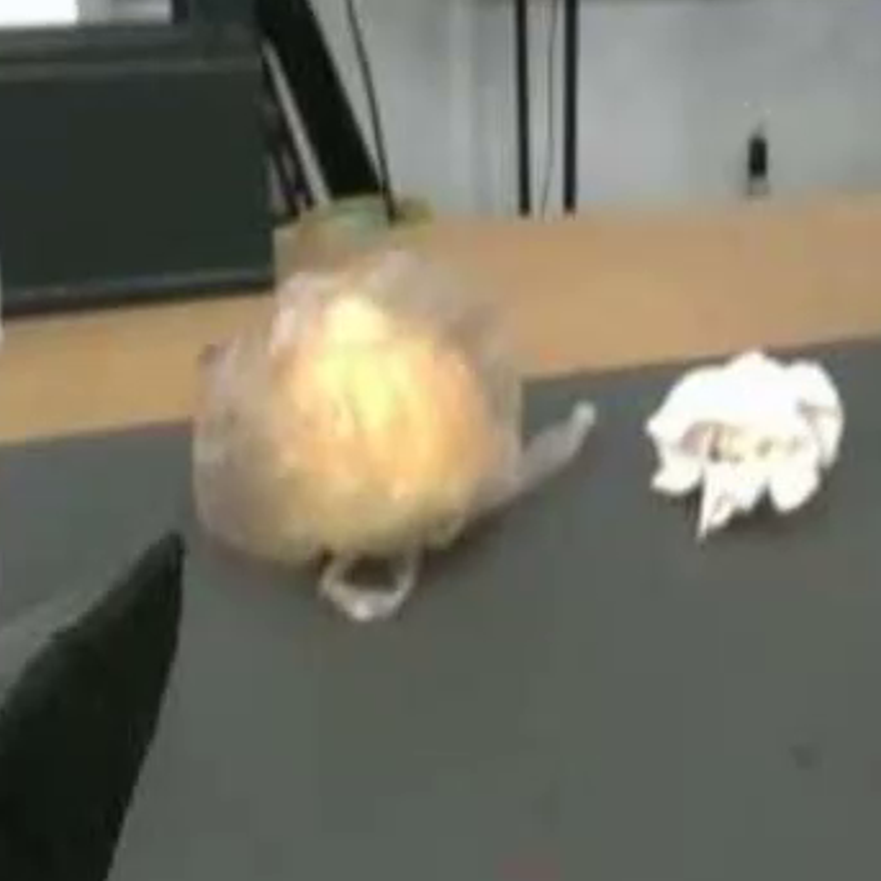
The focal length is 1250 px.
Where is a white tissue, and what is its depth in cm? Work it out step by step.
Pixel: (743, 435)
Opposite edges: (657, 463), (840, 411)
Size in pixels = sqrt((840 - 657)^2 + (463 - 411)^2) = 190 px
Actual size: about 6.2 cm
Depth = focal length * actual size / size in pixels = 1250 * 6.2 / 190 = 40.8 cm
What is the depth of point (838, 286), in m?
0.641
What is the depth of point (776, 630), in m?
0.352
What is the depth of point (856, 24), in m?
3.340
